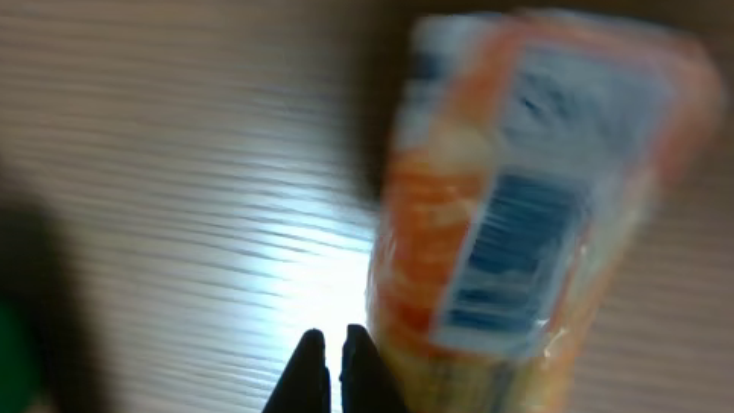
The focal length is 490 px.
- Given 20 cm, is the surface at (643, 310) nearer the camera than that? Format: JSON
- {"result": true}
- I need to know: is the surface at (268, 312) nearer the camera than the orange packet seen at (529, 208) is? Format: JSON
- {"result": false}
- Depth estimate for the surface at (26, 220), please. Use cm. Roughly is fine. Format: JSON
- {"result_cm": 14}
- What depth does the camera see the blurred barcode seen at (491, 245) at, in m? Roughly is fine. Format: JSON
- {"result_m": 0.09}
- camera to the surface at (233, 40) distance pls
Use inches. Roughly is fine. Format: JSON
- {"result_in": 5}
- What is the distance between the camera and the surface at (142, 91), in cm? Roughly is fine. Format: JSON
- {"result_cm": 12}
